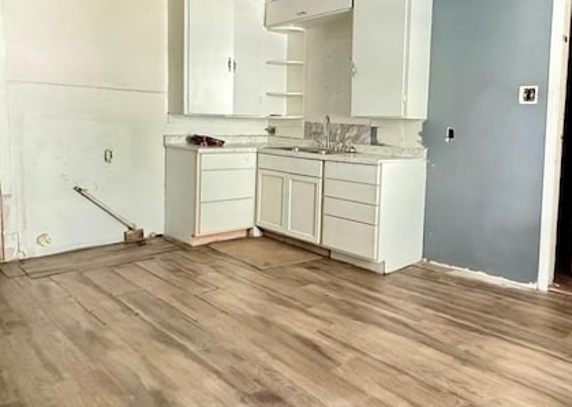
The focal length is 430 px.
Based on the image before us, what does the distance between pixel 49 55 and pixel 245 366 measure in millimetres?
2985

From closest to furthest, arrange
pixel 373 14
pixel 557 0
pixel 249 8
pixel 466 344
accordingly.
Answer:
pixel 466 344 < pixel 557 0 < pixel 373 14 < pixel 249 8

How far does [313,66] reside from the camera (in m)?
4.51

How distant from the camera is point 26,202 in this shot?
11.5 feet

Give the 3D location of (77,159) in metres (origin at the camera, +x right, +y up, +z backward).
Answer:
(-1.83, 0.40, -3.73)

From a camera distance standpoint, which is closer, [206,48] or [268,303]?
[268,303]

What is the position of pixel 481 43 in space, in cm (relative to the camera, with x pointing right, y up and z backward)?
(152, 125, -317)

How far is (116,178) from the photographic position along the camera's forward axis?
401cm

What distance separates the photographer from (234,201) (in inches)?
166

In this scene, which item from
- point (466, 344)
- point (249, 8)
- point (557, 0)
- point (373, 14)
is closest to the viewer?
point (466, 344)

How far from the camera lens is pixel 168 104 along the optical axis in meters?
4.20

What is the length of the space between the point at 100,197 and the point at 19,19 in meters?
1.59

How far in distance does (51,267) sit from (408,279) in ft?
9.08

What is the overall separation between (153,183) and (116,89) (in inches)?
38.2

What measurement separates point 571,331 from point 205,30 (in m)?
3.72

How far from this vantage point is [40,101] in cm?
346

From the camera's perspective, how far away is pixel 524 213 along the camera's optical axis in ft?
10.2

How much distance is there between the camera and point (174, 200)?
4.23 metres

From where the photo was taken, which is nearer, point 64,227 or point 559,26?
point 559,26

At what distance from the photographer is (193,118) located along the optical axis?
4.40 m

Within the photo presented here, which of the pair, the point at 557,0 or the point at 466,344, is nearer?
the point at 466,344

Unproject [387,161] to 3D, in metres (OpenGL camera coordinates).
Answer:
(0.78, 0.33, -3.23)

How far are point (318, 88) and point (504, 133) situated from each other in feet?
6.50
